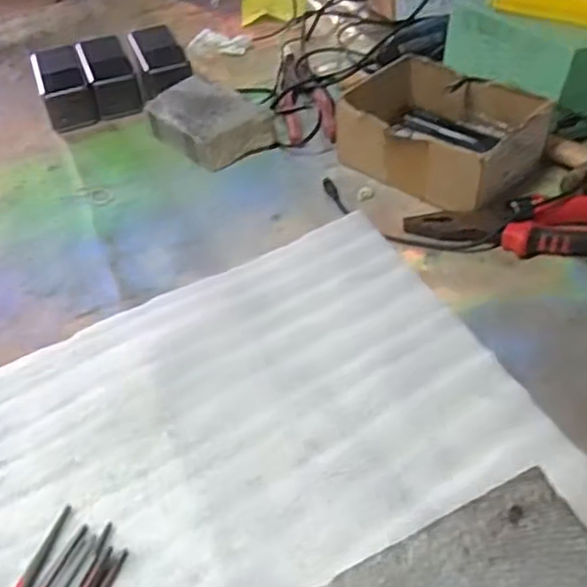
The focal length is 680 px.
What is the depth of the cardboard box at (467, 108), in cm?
64.1
